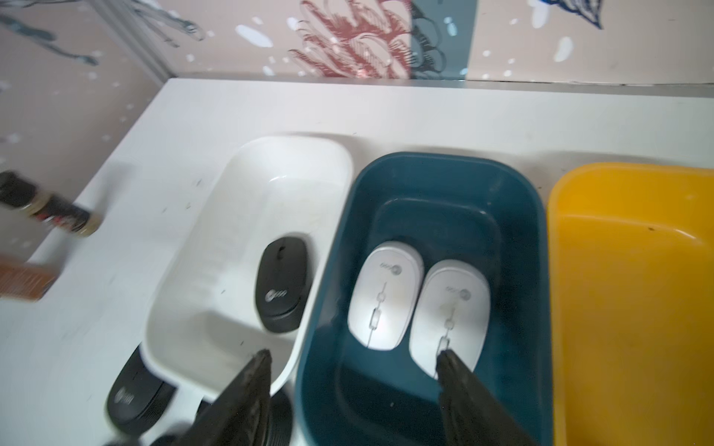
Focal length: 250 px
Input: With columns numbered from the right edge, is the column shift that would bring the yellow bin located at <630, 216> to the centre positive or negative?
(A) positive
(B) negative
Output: (A)
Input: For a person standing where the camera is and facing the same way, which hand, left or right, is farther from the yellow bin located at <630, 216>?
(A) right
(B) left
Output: (B)
